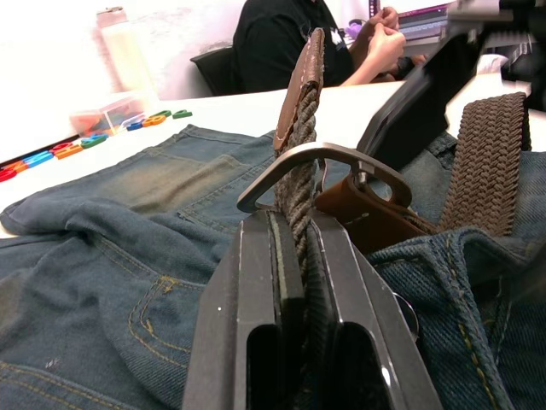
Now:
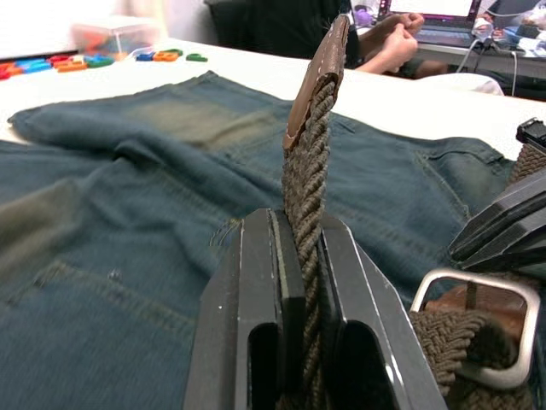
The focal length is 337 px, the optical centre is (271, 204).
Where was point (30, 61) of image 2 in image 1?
[35, 155]
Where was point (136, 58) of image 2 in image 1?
[128, 128]
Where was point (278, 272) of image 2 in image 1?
on the gripper
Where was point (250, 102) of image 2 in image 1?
[220, 147]
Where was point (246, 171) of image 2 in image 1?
[191, 225]
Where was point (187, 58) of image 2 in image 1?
[174, 117]
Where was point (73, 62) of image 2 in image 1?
[71, 147]
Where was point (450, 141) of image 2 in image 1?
hidden
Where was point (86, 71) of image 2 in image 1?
[82, 152]
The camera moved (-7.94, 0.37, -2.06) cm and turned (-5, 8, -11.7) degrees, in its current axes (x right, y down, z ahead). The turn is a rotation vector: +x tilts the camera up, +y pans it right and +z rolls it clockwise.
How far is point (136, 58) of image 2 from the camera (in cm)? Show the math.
Match in image 1: (128, 128)
Lens distortion: small
With the camera's turn undone = (128, 128) rotated by (5, -8, 11.7) degrees = (88, 54)
Shift in x = 88 - 136 = -48 px
Pixels from centre = 88 - 271 = -183 px
Depth = (focal length × move right - pixels from centre × move ahead) / shift = (337 × (-7.94) - (-183) × (-2.06)) / (-48) = (-2675.78 - 376.98) / (-48) = -3052.76 / (-48) = 63.6 cm
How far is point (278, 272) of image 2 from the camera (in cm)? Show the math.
Match in image 1: it moves with the camera, so can't triangulate
Estimated depth ≈ 6.5 cm
